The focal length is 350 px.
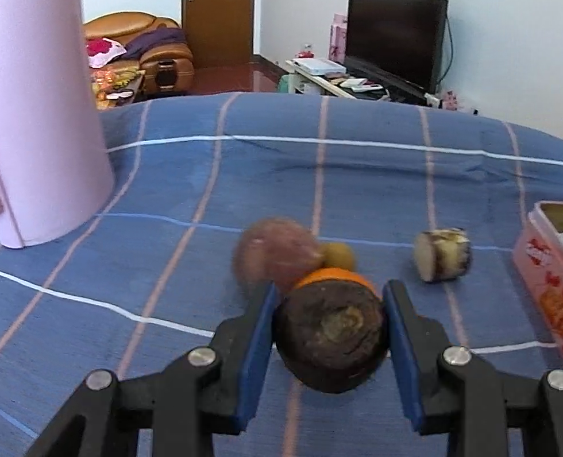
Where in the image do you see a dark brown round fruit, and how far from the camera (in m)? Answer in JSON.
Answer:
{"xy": [330, 343], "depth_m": 0.100}

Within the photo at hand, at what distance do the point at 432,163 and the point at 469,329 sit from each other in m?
0.145

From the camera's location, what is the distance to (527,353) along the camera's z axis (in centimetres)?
15.8

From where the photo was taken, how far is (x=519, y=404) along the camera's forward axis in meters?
0.058

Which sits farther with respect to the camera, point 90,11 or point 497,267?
point 90,11

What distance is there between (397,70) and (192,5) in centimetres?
304.8

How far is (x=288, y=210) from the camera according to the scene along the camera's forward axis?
0.269 metres

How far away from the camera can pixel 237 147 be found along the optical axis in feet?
0.971

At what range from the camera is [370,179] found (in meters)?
0.274

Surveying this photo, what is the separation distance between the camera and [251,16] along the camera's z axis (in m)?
3.711

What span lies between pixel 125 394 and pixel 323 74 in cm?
204.9

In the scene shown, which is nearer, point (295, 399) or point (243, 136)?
point (295, 399)

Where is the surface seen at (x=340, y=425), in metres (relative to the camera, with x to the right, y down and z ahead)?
(0.024, 0.091, 0.142)

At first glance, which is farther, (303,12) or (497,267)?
(303,12)

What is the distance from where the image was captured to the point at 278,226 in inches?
7.41

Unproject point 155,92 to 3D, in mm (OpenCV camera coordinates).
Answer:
(-1151, -1178, 2830)

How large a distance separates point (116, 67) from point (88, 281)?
2.967 meters

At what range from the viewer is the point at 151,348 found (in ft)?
0.572

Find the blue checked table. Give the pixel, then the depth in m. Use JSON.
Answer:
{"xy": [224, 177], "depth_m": 0.294}
